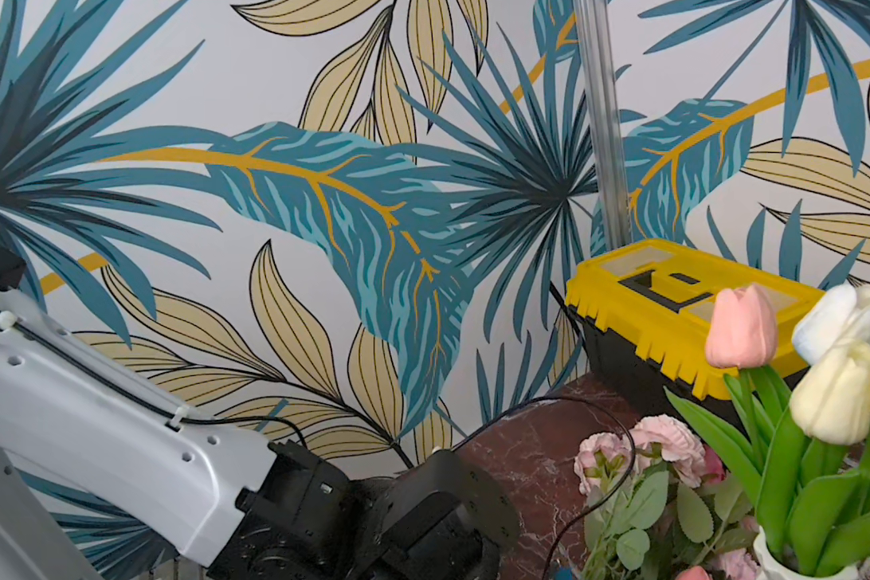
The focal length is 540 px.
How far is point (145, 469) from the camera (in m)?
0.29
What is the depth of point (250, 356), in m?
0.69
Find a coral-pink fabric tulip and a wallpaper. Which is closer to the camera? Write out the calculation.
Coral-pink fabric tulip: at (742, 331), depth: about 27.5 cm
Wallpaper: at (827, 82), depth: about 56.9 cm
Compare the depths: 27.5 < 56.9
Closer to the camera: coral-pink fabric tulip
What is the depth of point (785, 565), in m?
0.32
